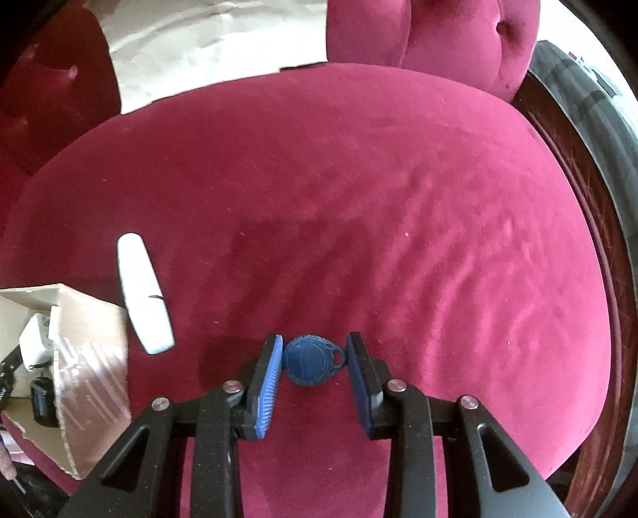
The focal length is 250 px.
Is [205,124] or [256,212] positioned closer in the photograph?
[256,212]

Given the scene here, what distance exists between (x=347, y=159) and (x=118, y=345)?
22.5 cm

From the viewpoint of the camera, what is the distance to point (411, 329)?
0.146 meters

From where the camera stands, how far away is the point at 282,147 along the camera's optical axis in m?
0.183

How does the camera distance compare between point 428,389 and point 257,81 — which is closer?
point 428,389

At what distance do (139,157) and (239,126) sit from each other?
0.374 feet

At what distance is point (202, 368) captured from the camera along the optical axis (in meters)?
0.136

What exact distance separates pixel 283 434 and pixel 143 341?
0.106m

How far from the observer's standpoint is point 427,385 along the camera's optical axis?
136mm

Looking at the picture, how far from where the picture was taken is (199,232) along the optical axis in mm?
161

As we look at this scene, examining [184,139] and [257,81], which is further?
[257,81]

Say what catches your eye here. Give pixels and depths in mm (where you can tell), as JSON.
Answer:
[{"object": "cardboard box", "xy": [86, 359]}, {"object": "blue key fob", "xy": [312, 362], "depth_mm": 112}, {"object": "long white remote-like stick", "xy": [144, 295], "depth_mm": 129}, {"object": "red sofa seat", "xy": [359, 199], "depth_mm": 169}]

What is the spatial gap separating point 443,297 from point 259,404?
13.7cm

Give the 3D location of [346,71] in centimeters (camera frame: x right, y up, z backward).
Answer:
(3.9, 25.6, -22.7)

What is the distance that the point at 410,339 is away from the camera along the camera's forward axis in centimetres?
14.5

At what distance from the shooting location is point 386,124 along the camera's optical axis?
19.4 centimetres

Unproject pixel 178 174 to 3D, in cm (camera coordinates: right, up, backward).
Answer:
(-12.0, 8.8, -17.6)

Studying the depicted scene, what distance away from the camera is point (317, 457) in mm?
122
